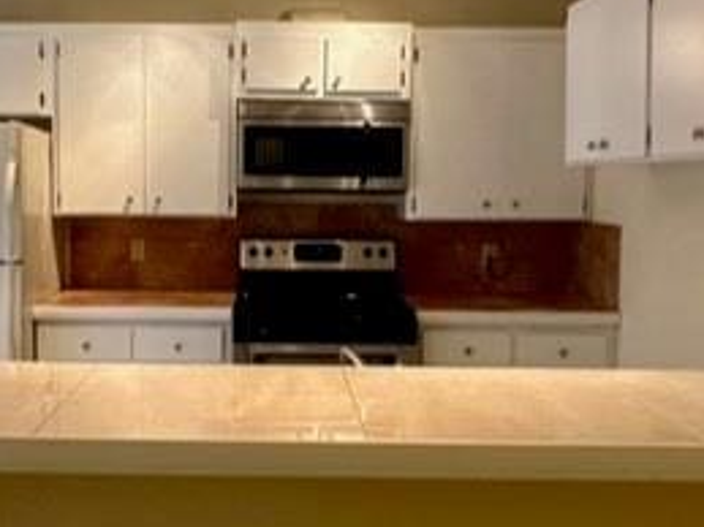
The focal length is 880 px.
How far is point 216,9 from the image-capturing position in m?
4.18

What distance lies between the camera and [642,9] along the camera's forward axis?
2729 mm

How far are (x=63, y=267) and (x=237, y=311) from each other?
3.27ft

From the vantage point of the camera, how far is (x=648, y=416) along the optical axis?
146 centimetres

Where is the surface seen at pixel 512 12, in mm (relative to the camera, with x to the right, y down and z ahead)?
(760, -1223, 4318)

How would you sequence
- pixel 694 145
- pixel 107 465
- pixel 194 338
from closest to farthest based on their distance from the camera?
pixel 107 465, pixel 694 145, pixel 194 338

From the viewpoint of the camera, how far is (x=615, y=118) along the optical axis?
2971mm

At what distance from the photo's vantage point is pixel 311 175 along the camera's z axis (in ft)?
12.8

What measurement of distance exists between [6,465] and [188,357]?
2.56m

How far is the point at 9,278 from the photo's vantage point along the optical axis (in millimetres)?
3399

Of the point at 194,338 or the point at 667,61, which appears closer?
the point at 667,61

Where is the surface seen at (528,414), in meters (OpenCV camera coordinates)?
(0.28, 0.24, 1.46)

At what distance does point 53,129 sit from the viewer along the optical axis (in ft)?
12.8

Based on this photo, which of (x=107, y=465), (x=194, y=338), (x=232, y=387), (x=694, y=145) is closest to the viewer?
(x=107, y=465)

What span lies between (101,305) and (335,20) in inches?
64.5

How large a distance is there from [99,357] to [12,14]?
1.75m

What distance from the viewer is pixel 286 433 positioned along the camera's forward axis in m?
1.32

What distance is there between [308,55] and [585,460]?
2901mm

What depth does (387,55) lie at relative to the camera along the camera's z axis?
12.9ft

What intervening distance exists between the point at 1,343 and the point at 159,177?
1.02m

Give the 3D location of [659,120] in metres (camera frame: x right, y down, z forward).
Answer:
(0.88, -0.42, 2.65)

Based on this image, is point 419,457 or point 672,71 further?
point 672,71

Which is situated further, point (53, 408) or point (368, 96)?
point (368, 96)
